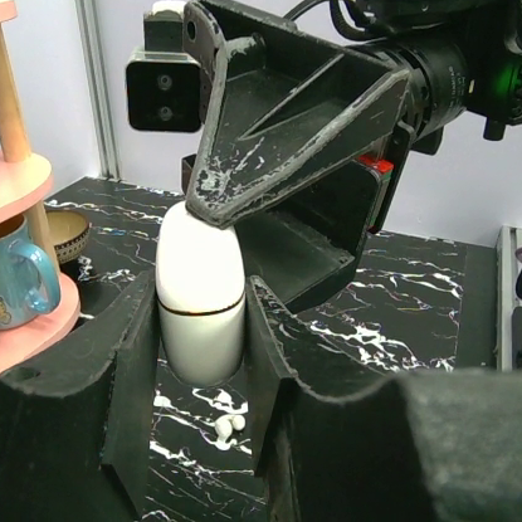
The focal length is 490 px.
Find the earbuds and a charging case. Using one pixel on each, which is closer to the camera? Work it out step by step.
Earbuds: at (228, 425), depth ≈ 45.2 cm
Charging case: at (200, 277), depth ≈ 11.9 cm
Depths: 11.9 < 45.2
Closer to the camera: charging case
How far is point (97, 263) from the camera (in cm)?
71.2
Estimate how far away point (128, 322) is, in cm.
10.2
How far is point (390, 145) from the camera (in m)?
0.186
